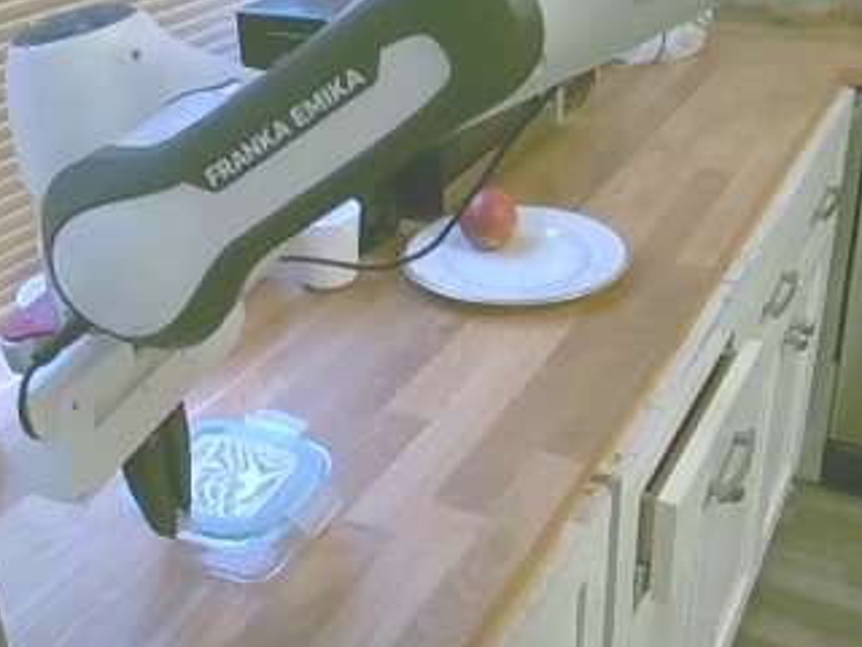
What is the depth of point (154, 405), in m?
0.66
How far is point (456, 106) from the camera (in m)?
0.41
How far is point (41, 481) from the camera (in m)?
0.60
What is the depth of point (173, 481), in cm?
71.3
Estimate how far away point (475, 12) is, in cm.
39.6
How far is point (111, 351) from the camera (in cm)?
61.3
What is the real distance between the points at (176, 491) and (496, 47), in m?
0.43
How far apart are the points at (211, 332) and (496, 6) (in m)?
0.20
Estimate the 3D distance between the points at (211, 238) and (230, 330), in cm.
29.0
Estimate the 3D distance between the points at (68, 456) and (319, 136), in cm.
26.9
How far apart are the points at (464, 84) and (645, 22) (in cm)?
8.0
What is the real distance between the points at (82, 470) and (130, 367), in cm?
6.8
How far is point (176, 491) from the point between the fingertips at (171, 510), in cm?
2.5
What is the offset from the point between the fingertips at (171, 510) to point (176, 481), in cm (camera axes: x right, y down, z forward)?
0.7, -2.4, -1.7
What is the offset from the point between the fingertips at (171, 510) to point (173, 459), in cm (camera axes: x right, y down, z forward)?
0.7, -4.0, -2.7
